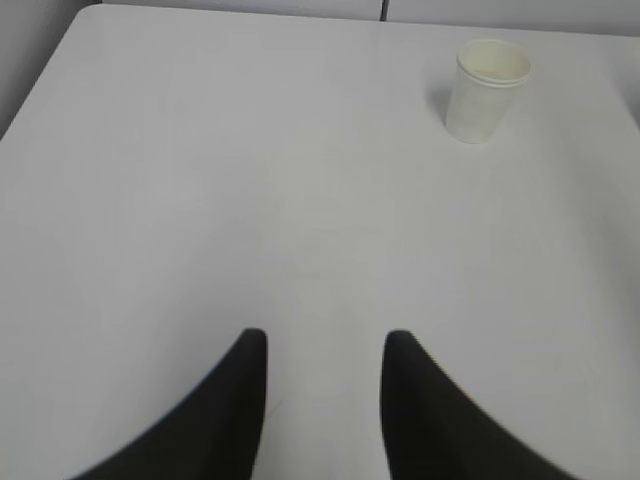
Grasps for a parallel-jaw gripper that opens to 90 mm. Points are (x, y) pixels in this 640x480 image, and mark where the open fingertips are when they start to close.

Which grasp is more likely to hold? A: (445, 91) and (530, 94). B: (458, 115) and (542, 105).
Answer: A

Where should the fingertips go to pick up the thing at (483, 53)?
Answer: [[441, 73], [530, 97]]

